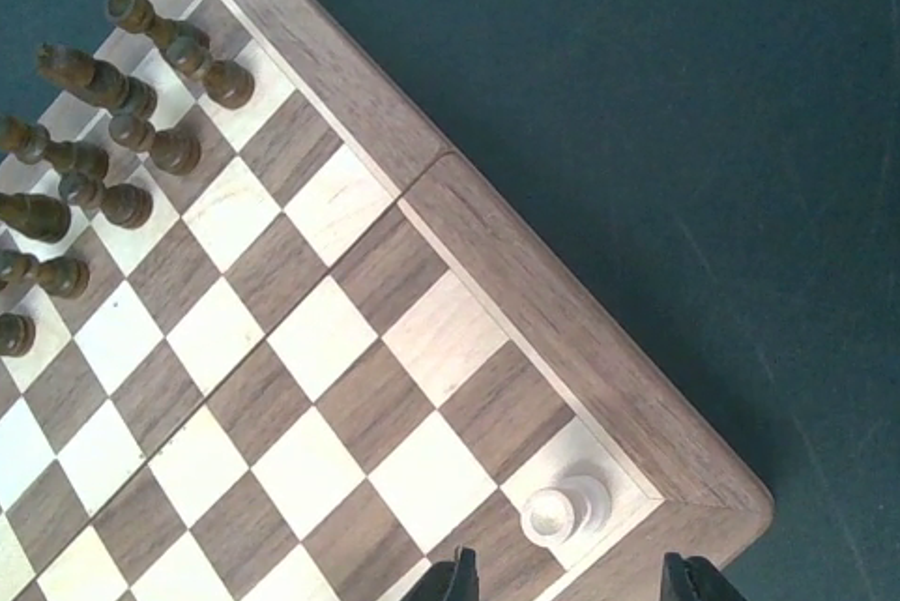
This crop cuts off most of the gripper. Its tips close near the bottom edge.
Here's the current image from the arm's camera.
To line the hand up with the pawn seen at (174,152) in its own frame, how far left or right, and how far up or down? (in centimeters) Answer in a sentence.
In the end effector's frame, pointing the fingers straight at the pawn seen at (174,152) calls for a shift of 13.4 centimeters left and 2.2 centimeters up.
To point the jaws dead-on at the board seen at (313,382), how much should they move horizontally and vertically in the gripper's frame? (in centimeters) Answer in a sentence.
To center the board seen at (313,382) on the tool axis, the gripper moves 7.9 centimeters left and 4.0 centimeters down.
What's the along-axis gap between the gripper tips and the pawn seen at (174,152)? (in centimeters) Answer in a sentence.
The approach-axis offset between the TCP and the pawn seen at (174,152) is 17.8 centimeters.
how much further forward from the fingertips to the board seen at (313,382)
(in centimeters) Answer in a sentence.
The gripper's remaining advance to be level with the board seen at (313,382) is 12.9 centimeters.
